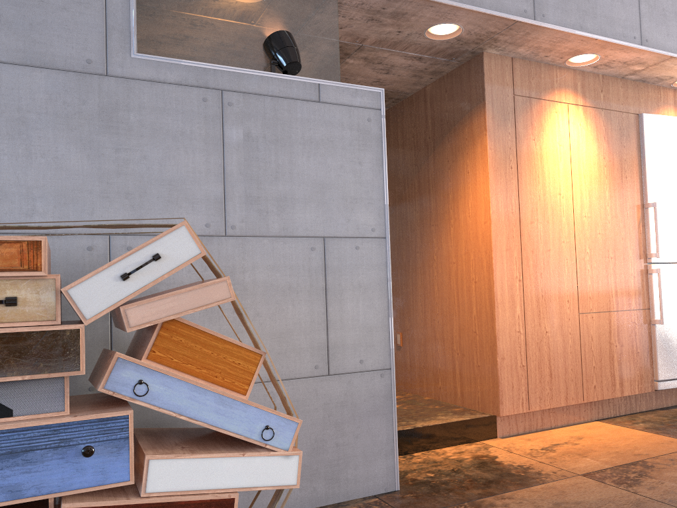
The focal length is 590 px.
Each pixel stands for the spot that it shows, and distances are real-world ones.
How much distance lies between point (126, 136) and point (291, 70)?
90 centimetres

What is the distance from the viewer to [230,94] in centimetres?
279

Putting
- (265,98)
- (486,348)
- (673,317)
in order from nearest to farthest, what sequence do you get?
1. (265,98)
2. (486,348)
3. (673,317)

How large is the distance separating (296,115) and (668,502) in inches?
102

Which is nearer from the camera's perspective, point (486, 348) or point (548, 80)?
point (486, 348)

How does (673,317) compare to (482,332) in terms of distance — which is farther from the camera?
(673,317)

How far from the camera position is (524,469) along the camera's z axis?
335 cm

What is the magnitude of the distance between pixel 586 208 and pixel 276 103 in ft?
8.91

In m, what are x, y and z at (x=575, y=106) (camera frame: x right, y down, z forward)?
(1.64, -1.24, 4.52)

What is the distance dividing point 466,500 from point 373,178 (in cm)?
170

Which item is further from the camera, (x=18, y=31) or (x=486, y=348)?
(x=486, y=348)

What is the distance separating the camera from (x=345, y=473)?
2.95m

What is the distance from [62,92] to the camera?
2465mm

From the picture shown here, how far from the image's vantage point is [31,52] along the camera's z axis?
2.42m

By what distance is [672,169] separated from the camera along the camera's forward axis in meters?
4.91

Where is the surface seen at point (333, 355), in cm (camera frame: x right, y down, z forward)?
(-15, 45, 296)

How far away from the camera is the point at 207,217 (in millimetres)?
2711

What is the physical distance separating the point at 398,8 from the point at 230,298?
7.61ft

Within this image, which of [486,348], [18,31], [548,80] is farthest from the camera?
[548,80]

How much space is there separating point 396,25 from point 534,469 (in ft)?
9.20

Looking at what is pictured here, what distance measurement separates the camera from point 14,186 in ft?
7.77

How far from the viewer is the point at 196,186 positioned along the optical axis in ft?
8.85

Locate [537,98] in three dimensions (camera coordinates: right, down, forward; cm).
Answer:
(129, -125, 436)
